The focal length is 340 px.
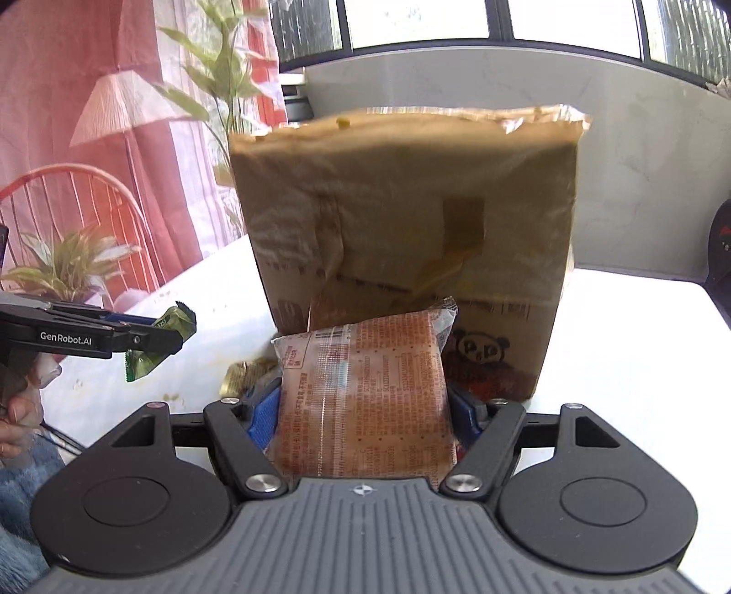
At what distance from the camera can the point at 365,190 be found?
0.762ft

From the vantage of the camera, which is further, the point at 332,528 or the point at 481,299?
the point at 481,299

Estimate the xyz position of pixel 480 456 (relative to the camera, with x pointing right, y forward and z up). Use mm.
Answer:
(25, 65, -33)

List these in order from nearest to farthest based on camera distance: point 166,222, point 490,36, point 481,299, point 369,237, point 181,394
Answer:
point 481,299, point 369,237, point 181,394, point 166,222, point 490,36

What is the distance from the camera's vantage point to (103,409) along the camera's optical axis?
0.304 m

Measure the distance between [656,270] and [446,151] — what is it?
1817 millimetres

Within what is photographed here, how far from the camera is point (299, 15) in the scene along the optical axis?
1308 millimetres

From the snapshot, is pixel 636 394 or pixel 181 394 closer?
pixel 636 394

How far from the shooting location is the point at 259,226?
1.041ft

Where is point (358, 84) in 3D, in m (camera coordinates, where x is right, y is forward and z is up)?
(-0.019, 1.312, 0.974)

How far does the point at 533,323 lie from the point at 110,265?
2.110 ft

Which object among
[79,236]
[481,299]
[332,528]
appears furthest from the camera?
[79,236]

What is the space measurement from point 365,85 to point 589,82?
992 millimetres

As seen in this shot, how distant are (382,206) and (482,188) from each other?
7.3 centimetres

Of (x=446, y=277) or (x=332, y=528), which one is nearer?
(x=332, y=528)

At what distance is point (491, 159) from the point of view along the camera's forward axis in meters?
0.175

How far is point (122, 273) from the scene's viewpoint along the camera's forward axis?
519mm

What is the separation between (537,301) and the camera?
21.1 centimetres

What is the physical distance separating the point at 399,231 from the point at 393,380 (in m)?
0.142

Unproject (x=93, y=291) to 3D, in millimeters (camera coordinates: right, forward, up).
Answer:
(-476, 465, 19)

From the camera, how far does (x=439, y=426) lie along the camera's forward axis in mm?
109

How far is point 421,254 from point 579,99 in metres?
1.423

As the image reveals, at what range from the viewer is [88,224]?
43.5 centimetres
